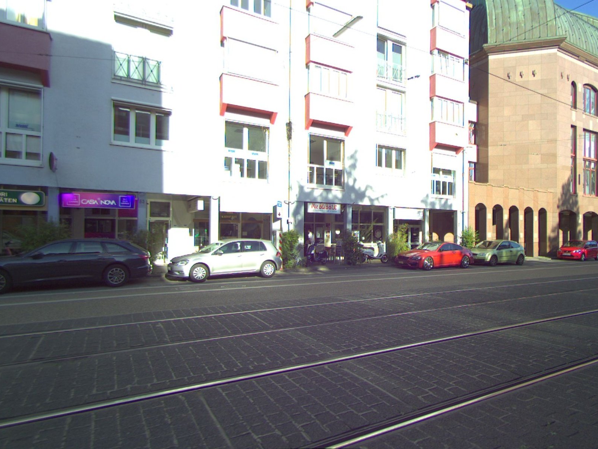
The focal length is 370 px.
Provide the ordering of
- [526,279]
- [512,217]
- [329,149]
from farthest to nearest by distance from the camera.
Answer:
[512,217] > [329,149] > [526,279]

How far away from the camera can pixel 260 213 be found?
790 inches

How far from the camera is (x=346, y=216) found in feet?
62.5

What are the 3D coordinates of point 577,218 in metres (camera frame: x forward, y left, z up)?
(35.08, -27.83, 0.59)

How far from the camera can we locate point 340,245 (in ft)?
61.8

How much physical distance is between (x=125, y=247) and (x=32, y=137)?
5.33 m

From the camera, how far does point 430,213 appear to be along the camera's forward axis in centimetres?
2574

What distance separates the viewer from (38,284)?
11.1 metres

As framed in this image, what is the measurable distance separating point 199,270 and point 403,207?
1365 centimetres

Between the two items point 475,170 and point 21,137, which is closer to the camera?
point 21,137

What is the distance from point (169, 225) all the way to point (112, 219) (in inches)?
94.3

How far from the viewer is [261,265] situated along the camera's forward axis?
1419cm

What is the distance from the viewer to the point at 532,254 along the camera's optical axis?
26400mm

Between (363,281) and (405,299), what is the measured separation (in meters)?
4.43

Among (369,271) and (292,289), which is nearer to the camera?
(292,289)

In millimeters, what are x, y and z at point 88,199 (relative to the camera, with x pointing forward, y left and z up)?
(14037, 7687, 881)

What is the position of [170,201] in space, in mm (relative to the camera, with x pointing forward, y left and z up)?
(18059, 6139, 1076)

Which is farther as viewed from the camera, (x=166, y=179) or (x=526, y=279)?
(x=166, y=179)

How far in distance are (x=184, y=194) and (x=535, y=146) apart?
26.8 metres

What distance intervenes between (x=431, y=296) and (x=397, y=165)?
14064mm

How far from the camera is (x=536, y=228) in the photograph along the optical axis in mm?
27773

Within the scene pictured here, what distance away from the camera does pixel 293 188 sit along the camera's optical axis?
57.9 feet

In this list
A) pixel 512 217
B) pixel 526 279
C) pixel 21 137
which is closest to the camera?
pixel 526 279
